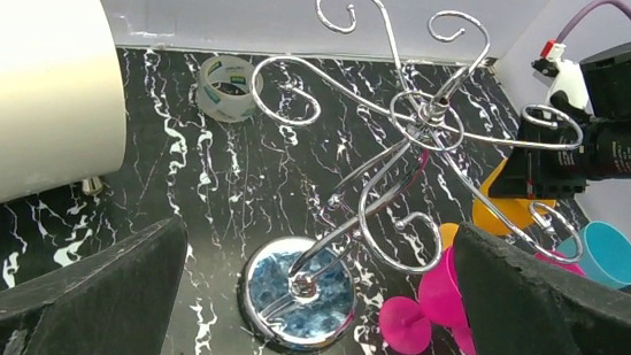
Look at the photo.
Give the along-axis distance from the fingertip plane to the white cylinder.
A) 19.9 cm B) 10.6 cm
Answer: A) 19.9 cm
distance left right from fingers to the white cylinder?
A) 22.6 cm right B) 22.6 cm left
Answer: B) 22.6 cm left
